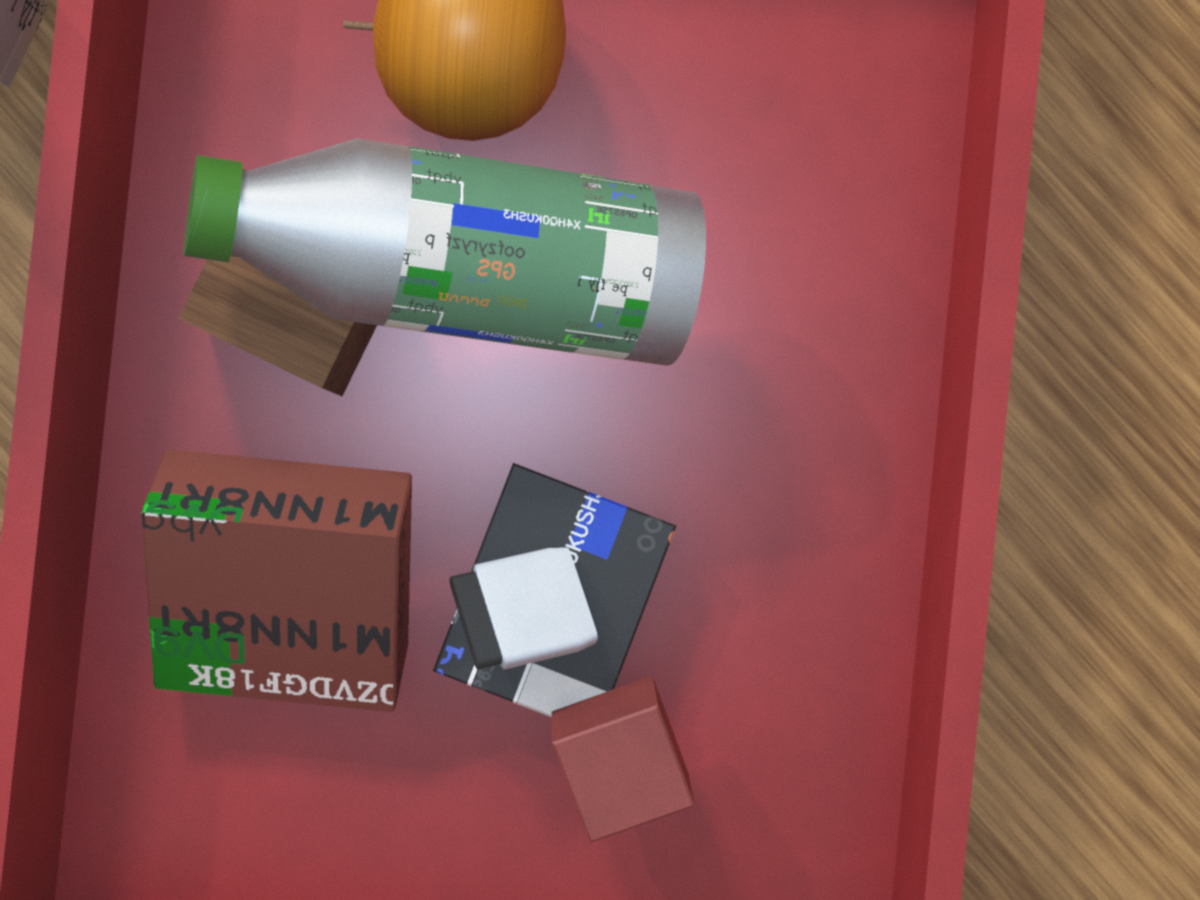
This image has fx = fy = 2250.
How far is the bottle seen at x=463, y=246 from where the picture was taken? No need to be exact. About 66 cm
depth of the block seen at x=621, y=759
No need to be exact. About 69 cm
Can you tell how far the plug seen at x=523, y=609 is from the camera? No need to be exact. About 70 cm
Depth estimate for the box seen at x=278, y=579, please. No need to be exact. About 70 cm
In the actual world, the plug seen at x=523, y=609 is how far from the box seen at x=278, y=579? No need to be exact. About 8 cm
